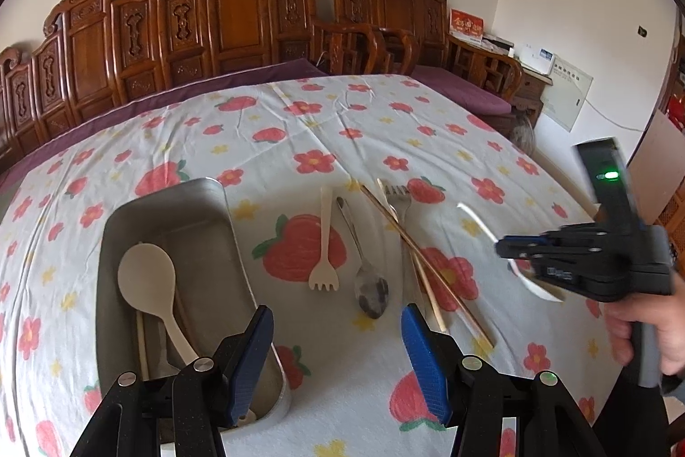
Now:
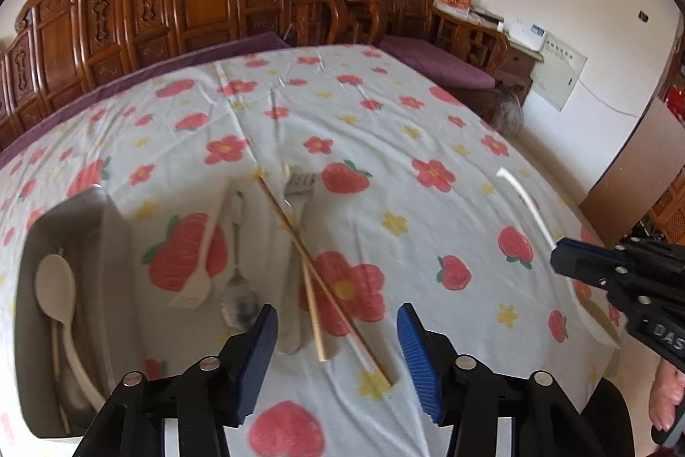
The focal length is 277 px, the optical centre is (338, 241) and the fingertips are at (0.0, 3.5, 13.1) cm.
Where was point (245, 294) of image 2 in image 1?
[376, 281]
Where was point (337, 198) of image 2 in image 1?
[424, 206]
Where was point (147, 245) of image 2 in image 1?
[256, 241]
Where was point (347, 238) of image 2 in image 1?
[440, 237]
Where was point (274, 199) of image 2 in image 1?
[381, 205]
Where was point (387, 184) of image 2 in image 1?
[458, 197]
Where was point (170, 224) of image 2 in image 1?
[278, 222]
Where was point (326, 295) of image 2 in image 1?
[438, 279]
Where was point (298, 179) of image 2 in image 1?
[393, 190]
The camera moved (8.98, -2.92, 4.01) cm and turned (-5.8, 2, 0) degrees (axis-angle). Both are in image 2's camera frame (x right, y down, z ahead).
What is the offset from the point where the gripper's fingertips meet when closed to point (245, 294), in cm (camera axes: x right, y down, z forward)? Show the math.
Match in image 1: (376, 281)
Lens distortion: small
Corrected for the turn = (376, 281) rotated by (5.8, -2, 0) degrees = (366, 253)
Disparity in x = 366 - 245 = 121 px
Pixels from centre = 366 - 338 = 28 px
Depth = (focal length * move right - pixels from centre * move ahead) / disparity = (277 * 8.98 - 28 * 4.01) / 121 = (2487.46 - 112.28) / 121 = 2375.18 / 121 = 19.6 cm
Right of the camera ≈ -7.0 cm
Down from the camera ≈ 4.0 cm
From the fingertips = (right, down, depth) - fingertips = (-7.0, 4.0, 19.6) - (0.0, 3.5, 13.1) = (-7.0, 0.5, 6.5) cm
If I closed now, would that point be between the fingertips? no
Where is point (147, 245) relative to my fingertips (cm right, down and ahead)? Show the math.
Match in image 1: (256, 241)
Lens distortion: too large to triangulate
Estimated depth ≈ 21.0 cm
Right of the camera ≈ -17.6 cm
Down from the camera ≈ 0.4 cm
From the fingertips = (right, down, depth) - fingertips = (-17.6, 0.4, 21.0) - (0.0, 3.5, 13.1) = (-17.6, -3.1, 7.9) cm
If I closed now, would that point be between the fingertips? no
